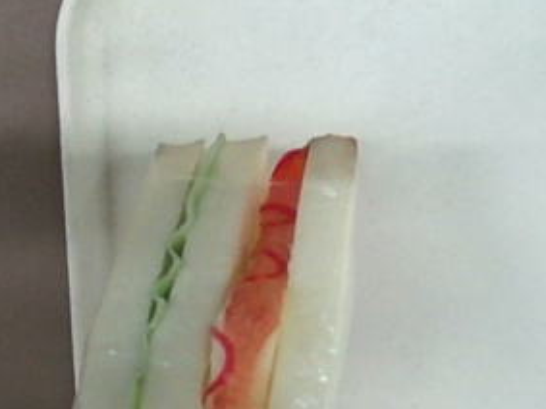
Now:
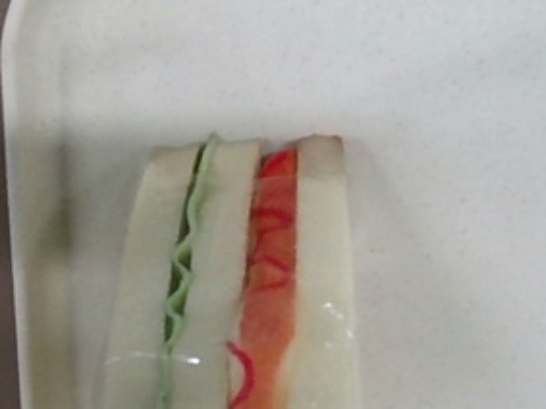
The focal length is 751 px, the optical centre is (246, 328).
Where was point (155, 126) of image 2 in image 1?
[184, 100]
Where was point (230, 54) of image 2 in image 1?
[248, 38]
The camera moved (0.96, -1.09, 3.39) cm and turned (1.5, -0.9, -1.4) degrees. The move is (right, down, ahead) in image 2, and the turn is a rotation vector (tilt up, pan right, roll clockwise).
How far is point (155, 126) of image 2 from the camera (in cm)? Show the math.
In image 1: (184, 100)
Lens distortion: small
Without the rotation = (184, 100) rotated by (-1.5, 0.9, 1.4) degrees = (202, 120)
Shift in x = 202 − 155 = 47 px
Pixels from centre = 202 − 246 = -44 px
Depth = (focal length × move right − pixels from centre × move ahead) / shift = (751 × 0.96 − (-44) × 3.39) / 47 = (720.96 − (-149.16)) / 47 = 870.12 / 47 = 18.5 cm
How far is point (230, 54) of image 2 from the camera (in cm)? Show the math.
In image 1: (248, 38)
Lens distortion: small
Without the rotation = (248, 38) rotated by (-1.5, 0.9, 1.4) degrees = (267, 61)
Shift in x = 267 − 230 = 37 px
Pixels from centre = 267 − 246 = 21 px
Depth = (focal length × move right − pixels from centre × move ahead) / shift = (751 × 0.96 − 21 × 3.39) / 37 = (720.96 − 71.19) / 37 = 649.77 / 37 = 17.6 cm
